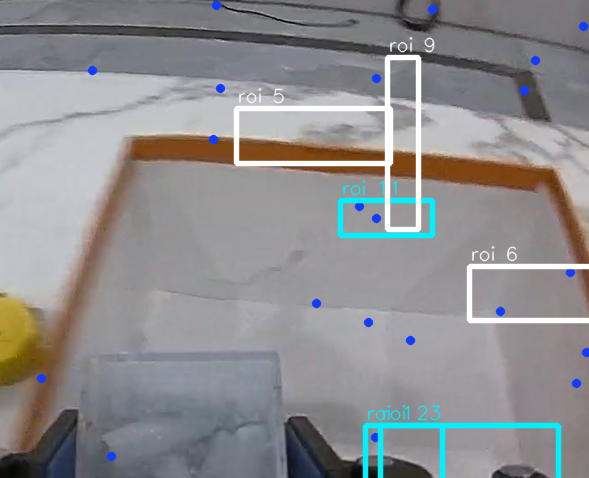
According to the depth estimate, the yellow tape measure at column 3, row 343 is 333mm from the camera.
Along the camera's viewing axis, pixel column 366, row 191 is 328mm out.
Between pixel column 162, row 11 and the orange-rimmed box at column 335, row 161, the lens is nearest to the orange-rimmed box at column 335, row 161.
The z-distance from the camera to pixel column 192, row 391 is 134mm.
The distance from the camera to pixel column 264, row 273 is 369mm.
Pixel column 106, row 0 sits 1715mm from the camera.
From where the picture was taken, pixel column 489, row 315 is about 388mm away.
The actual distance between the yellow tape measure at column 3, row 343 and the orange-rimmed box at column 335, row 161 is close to 206mm.
